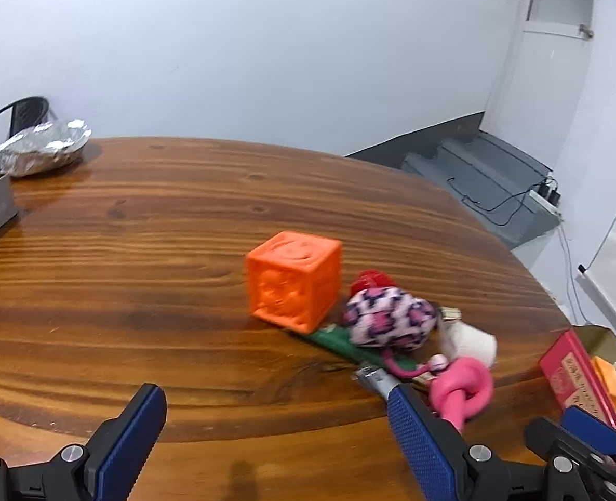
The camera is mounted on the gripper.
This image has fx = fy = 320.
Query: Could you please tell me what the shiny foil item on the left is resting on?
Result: The wooden table
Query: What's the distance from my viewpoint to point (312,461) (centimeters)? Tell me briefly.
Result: 15 cm or so.
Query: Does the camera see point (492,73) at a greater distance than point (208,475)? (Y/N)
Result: Y.
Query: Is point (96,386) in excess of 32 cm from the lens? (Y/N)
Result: N.
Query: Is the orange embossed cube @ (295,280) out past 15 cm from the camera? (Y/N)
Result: Y.
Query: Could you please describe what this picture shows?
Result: A robot gripper is over a brown wooden table holding an orange cube and a cluster of small colourful items, with a pale wall and grey steps in the background.
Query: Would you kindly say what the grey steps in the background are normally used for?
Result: Walking up or down
